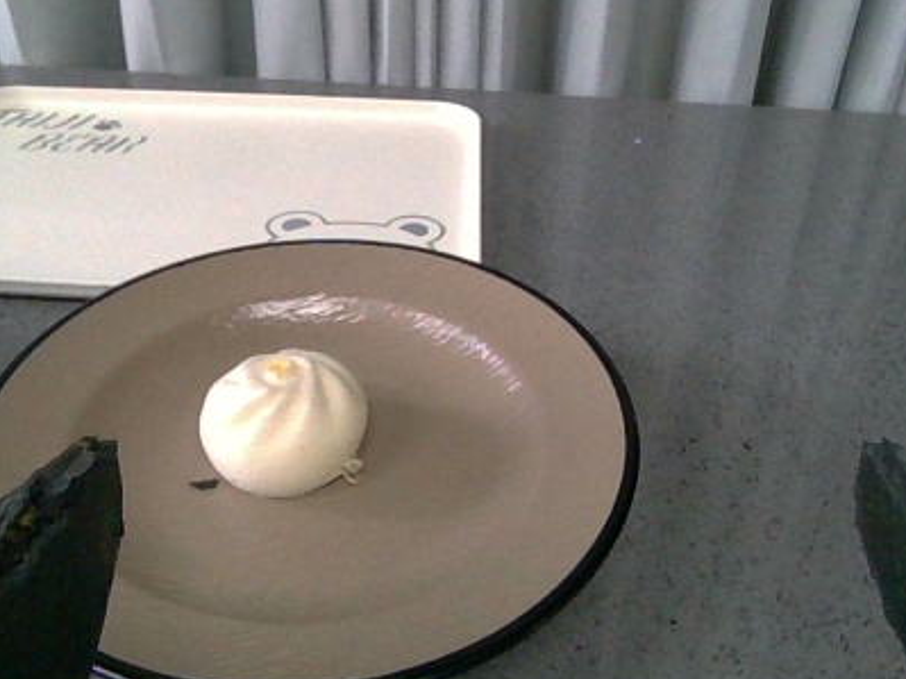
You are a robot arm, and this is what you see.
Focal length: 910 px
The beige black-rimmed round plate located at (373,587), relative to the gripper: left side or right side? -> Left.
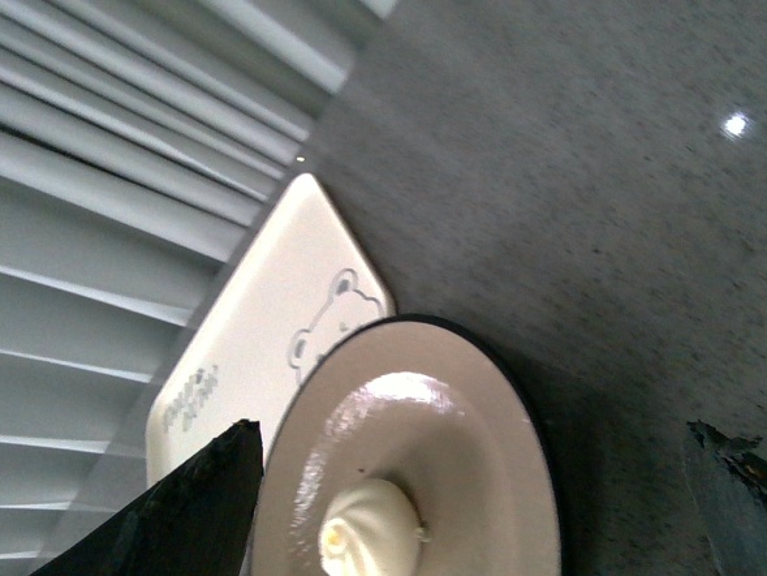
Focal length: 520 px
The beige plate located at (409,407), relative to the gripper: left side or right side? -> Left.
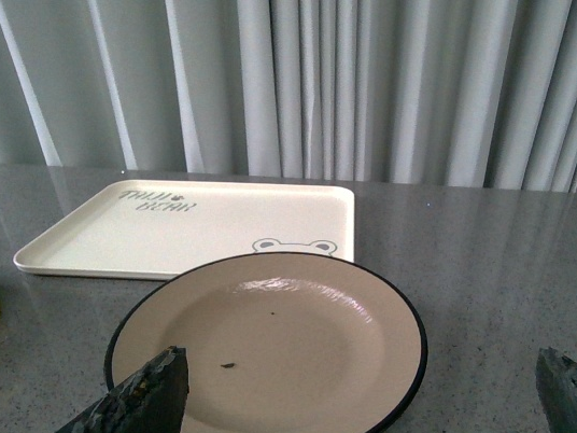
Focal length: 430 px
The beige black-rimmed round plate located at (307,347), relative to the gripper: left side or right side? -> Left.
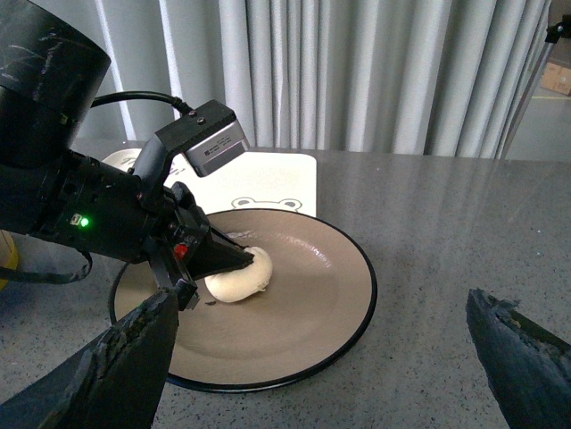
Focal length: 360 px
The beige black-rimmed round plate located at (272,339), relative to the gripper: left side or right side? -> Left.
